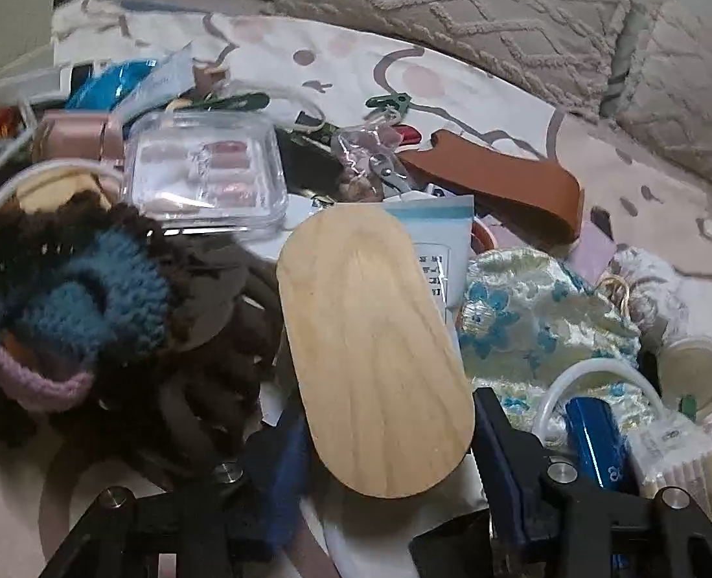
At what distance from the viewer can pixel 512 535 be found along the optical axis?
0.204 ft

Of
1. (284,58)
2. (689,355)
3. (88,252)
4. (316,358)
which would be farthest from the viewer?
(284,58)

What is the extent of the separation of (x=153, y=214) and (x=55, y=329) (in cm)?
8.4

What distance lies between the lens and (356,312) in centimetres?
11.2

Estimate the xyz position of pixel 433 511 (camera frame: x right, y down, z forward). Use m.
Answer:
(0.023, 0.071, 0.112)

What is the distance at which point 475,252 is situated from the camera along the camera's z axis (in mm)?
166

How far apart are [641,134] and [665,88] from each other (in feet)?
0.372

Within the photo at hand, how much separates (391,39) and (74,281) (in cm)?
41.1

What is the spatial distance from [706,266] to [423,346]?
337 mm

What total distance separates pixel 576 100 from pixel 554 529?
2.486ft

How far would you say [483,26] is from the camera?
0.564 metres

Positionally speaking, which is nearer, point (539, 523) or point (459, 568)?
point (539, 523)

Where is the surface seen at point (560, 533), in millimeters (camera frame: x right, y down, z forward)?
(37, 46, 58)

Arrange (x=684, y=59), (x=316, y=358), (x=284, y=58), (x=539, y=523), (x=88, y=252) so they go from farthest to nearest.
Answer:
(x=684, y=59), (x=284, y=58), (x=316, y=358), (x=88, y=252), (x=539, y=523)

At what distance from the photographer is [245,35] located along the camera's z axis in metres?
0.385

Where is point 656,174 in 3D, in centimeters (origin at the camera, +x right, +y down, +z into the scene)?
(34.5, -13.7, 35.5)

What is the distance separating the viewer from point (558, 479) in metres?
0.069

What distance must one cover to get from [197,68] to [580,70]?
665 millimetres

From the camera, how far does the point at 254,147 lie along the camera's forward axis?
185 millimetres

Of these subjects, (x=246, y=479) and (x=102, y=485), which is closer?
(x=246, y=479)

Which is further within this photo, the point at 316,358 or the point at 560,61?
the point at 560,61

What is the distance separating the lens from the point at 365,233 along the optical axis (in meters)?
0.123

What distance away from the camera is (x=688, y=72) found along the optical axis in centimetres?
47.8
